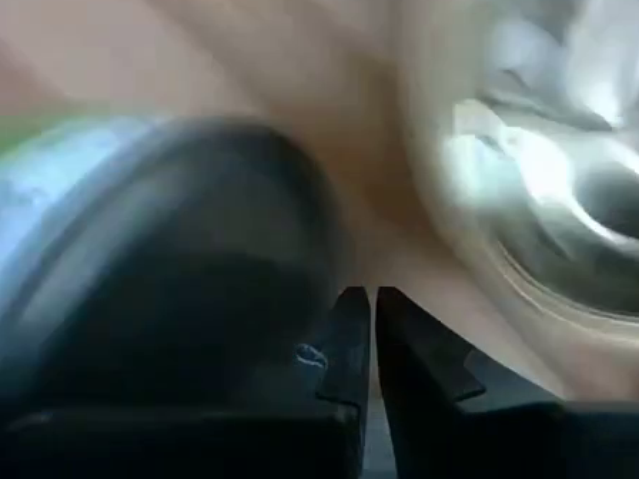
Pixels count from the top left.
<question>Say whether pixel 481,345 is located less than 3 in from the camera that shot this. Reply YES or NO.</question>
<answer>NO.</answer>
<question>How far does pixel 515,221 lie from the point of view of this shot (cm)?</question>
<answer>Around 10.2 cm.</answer>
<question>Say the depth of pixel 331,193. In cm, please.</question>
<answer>Around 10.8 cm.</answer>
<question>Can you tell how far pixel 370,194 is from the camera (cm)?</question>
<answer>Around 10.7 cm.</answer>
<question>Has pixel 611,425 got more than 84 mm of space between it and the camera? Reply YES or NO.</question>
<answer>NO.</answer>
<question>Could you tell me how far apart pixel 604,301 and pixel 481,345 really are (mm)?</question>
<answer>Around 30 mm.</answer>
